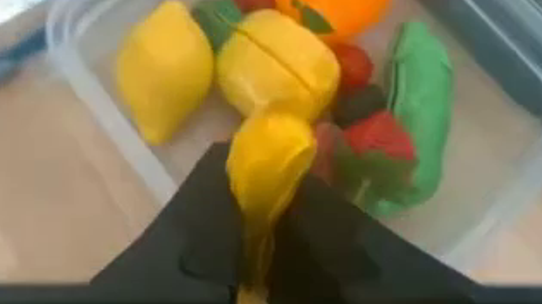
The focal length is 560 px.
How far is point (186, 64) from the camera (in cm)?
24.1
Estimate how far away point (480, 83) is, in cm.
29.1
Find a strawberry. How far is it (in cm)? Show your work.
Pixel: (355, 60)
Edge pixels: (349, 45), (358, 87)
Apparent size = √((358 − 349)² + (87 − 45)²) = 43 px
Physical size ≈ 2.0 cm
Depth = focal length × physical size ÷ apparent size = 560 × 2.0 ÷ 43 = 26.0 cm
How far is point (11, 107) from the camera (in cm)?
26.8
